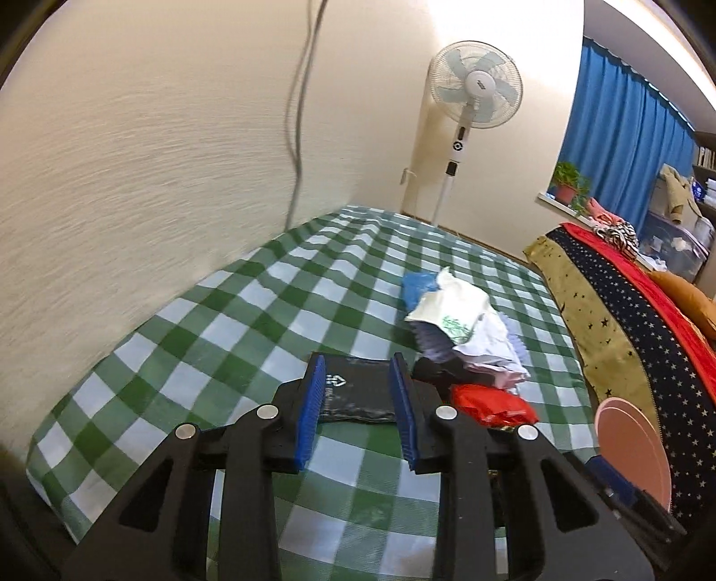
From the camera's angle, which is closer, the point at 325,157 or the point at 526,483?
the point at 526,483

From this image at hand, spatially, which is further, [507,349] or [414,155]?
[414,155]

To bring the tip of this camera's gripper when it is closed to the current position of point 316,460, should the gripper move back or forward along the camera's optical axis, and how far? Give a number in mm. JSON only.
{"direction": "forward", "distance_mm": 22}

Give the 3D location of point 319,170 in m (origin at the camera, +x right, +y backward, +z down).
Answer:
(-0.062, -0.418, -0.199)

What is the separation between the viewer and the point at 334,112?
0.372 metres

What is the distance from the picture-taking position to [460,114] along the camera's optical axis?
1029 mm

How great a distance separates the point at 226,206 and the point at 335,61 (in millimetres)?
272

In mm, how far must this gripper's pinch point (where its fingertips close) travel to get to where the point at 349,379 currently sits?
83

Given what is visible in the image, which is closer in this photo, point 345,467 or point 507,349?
point 345,467

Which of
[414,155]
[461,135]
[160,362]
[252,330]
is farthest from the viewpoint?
[414,155]

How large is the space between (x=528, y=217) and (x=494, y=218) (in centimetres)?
21.8

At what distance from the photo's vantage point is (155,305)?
0.205m

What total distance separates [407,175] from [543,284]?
100.1 cm

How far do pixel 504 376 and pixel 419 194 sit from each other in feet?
4.782

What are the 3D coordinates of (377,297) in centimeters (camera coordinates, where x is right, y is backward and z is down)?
(2.4, -32.3, 0.7)

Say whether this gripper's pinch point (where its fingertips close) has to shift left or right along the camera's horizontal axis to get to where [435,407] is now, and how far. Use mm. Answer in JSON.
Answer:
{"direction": "right", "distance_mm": 25}

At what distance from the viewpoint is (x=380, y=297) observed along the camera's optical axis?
32.5 cm

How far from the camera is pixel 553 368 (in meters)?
0.269

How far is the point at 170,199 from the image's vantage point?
0.181 m

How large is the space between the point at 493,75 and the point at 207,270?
4.200ft

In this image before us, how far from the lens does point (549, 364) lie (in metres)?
0.276

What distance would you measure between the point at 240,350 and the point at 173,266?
0.347 feet

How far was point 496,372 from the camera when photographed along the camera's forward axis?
0.197m

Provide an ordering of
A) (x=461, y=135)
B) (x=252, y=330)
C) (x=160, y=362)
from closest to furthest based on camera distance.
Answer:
1. (x=160, y=362)
2. (x=252, y=330)
3. (x=461, y=135)

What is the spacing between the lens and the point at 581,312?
1.911ft

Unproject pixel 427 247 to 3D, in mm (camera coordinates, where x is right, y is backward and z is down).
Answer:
(130, -500, -83)

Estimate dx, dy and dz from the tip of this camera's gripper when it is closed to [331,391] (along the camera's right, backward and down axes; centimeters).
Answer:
(-1.9, -6.6, 4.0)
